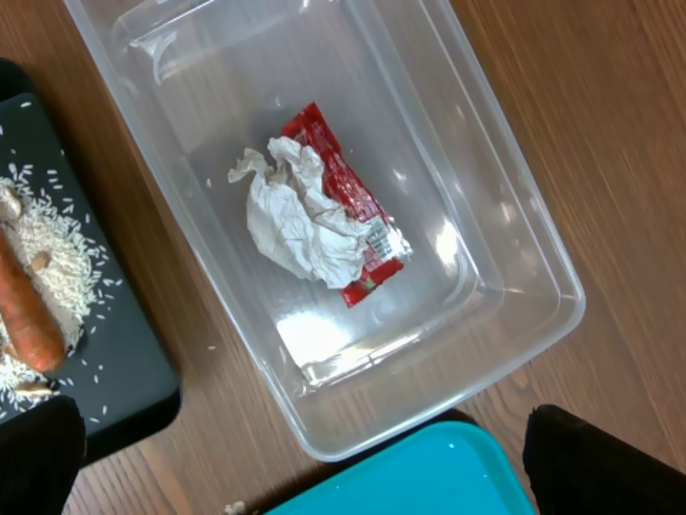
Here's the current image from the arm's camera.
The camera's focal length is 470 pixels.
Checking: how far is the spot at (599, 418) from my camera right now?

402 mm.

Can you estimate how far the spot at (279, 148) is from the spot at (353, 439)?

185 mm.

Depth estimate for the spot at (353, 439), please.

262 mm.

